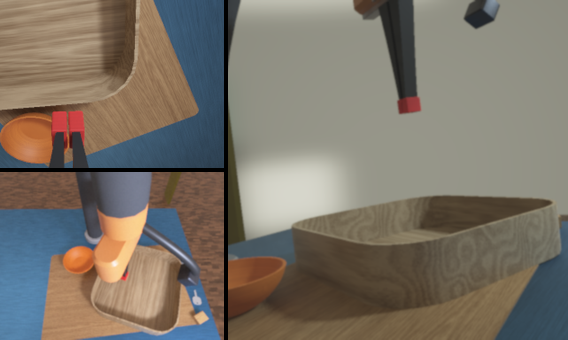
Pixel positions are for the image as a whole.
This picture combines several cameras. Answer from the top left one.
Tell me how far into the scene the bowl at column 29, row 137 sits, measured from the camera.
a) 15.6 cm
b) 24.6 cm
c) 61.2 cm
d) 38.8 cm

d) 38.8 cm

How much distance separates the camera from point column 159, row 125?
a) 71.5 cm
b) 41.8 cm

b) 41.8 cm

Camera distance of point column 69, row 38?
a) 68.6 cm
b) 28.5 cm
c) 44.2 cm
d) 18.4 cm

b) 28.5 cm

